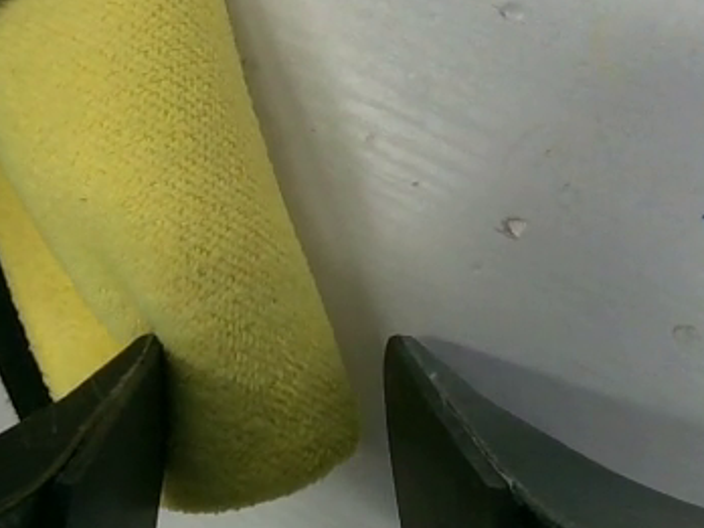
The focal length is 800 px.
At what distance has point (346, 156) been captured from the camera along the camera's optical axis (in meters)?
0.15

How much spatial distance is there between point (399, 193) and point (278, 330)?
0.03 metres

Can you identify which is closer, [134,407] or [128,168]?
[134,407]

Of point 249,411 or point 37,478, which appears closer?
point 37,478

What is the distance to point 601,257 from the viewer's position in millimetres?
136

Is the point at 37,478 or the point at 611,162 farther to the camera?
the point at 611,162

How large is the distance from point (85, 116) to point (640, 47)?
0.09 meters

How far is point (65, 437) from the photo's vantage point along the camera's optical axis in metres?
0.09

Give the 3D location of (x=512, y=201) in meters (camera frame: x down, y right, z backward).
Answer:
(-0.011, 0.027, -0.140)

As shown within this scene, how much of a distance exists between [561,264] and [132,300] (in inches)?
3.02

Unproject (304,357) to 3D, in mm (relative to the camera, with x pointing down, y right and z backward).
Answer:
(17, -9, -144)

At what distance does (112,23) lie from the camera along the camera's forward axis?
0.13 metres

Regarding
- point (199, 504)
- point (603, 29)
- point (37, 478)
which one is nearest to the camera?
point (37, 478)

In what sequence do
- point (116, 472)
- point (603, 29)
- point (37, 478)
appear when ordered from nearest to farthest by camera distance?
point (37, 478)
point (116, 472)
point (603, 29)

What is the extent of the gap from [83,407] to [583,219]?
0.279ft

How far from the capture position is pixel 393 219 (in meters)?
0.15

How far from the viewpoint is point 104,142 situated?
136mm

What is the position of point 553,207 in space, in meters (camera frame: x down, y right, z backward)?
(-0.010, 0.034, -0.137)

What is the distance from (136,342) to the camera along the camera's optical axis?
13.5 cm

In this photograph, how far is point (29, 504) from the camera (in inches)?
2.79

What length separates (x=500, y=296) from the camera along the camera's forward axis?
145 millimetres

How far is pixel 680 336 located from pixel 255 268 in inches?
2.83

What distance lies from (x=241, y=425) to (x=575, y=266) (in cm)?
6.4
